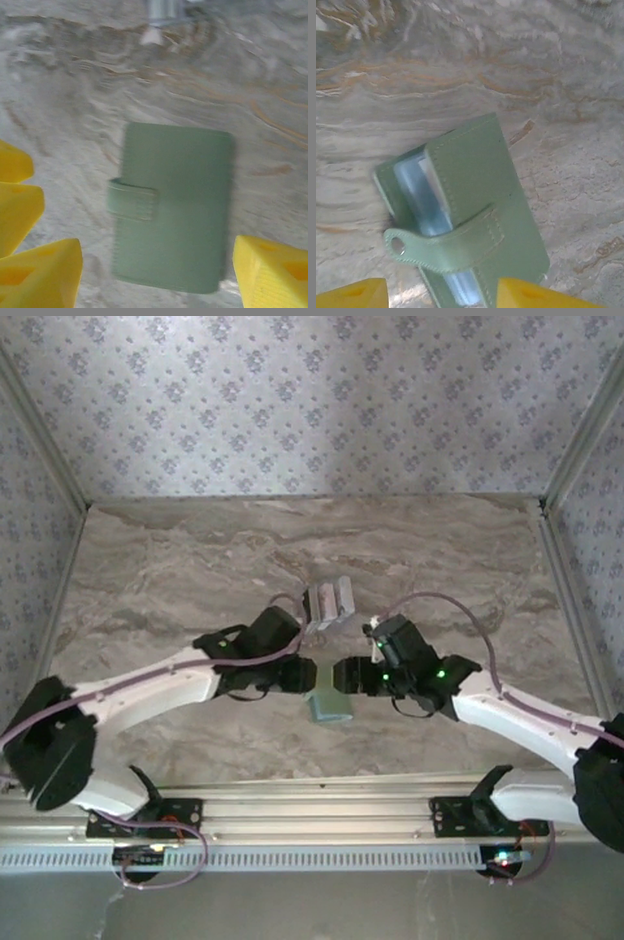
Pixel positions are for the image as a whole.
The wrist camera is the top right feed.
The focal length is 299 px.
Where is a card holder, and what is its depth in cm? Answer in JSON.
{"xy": [483, 174], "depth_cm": 15.2}
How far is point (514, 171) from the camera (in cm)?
17.5
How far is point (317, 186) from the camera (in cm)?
16.1
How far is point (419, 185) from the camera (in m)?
0.165
